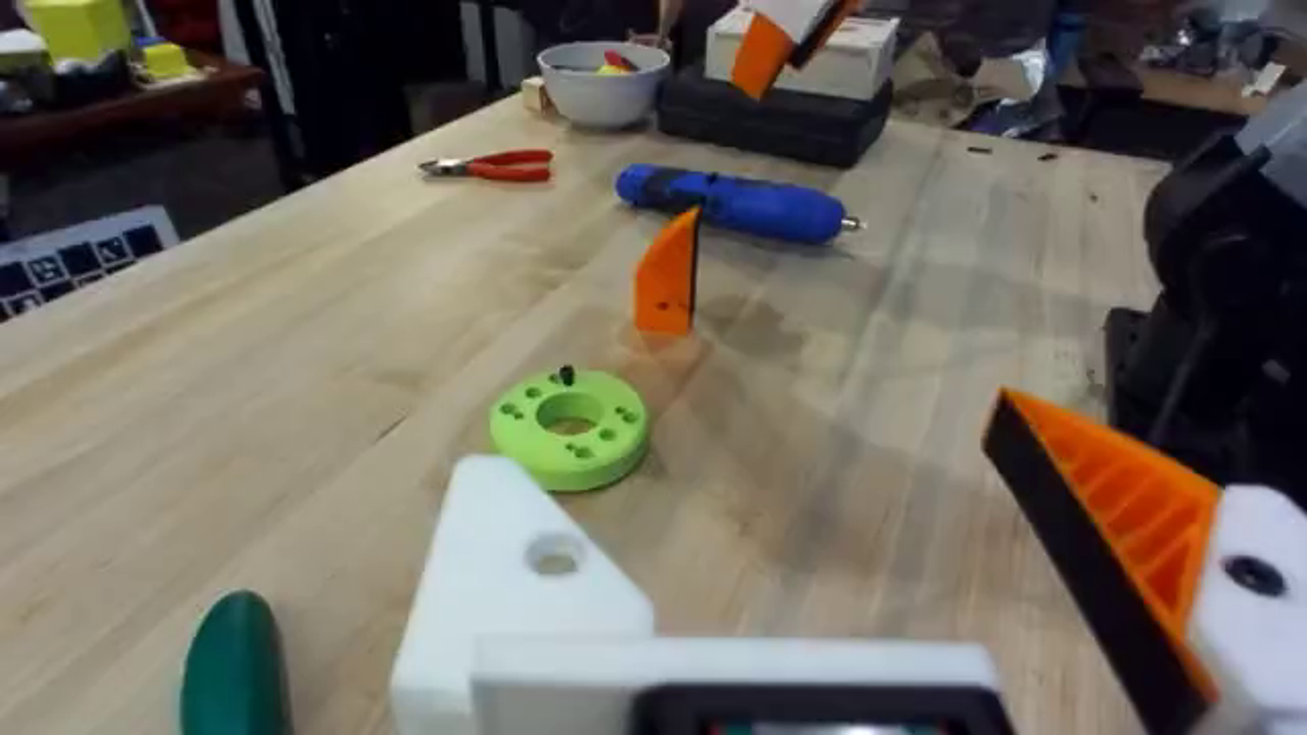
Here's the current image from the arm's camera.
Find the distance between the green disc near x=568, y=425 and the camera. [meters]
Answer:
0.434 m
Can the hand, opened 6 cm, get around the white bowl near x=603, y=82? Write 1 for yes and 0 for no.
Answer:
0
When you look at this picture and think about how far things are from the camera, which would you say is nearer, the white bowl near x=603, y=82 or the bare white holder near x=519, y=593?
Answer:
The bare white holder
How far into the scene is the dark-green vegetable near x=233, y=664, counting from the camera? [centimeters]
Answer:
28.0 cm
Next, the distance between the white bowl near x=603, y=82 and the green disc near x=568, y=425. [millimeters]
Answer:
504 mm
